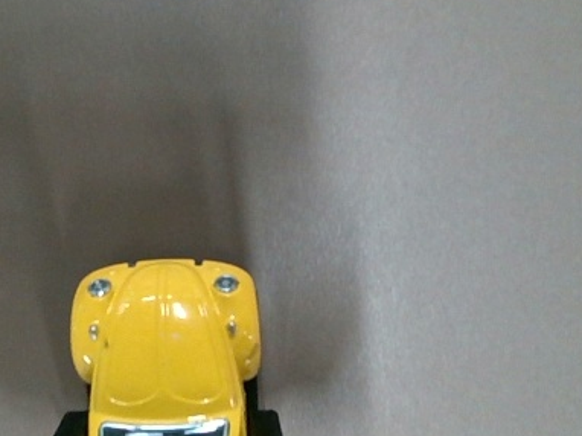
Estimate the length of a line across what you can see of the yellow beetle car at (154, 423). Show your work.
True size ≈ 3.3 cm
Edge pixels: (89, 423), (246, 423)
Apparent size = 246 − 89 = 157 px
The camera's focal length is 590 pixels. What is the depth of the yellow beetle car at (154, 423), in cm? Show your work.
Distance from the camera = focal length × true size ÷ apparent size = 590 × 3.3 ÷ 157 = 12.4 cm
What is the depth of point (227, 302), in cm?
13.6
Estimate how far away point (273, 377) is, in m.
0.16
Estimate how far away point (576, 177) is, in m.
0.15
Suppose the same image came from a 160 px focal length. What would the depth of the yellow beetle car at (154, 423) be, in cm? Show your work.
Distance from the camera = focal length × true size ÷ apparent size = 160 × 3.3 ÷ 157 = 3.4 cm
